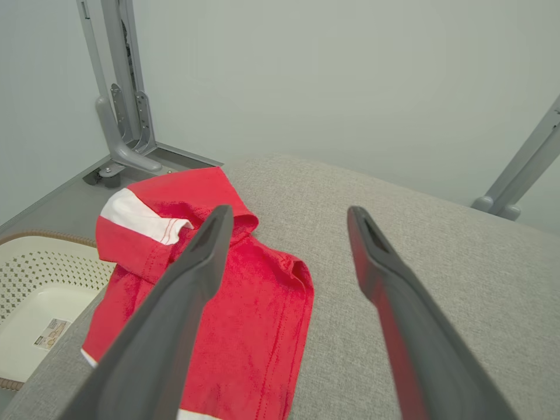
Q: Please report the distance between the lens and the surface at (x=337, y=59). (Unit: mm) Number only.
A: 611
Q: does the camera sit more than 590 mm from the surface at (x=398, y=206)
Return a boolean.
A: False
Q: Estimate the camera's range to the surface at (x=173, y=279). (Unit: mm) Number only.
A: 74
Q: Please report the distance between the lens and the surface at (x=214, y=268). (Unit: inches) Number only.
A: 3.3
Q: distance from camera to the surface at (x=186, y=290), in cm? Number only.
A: 7.3
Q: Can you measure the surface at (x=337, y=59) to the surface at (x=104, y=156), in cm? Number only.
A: 73.2
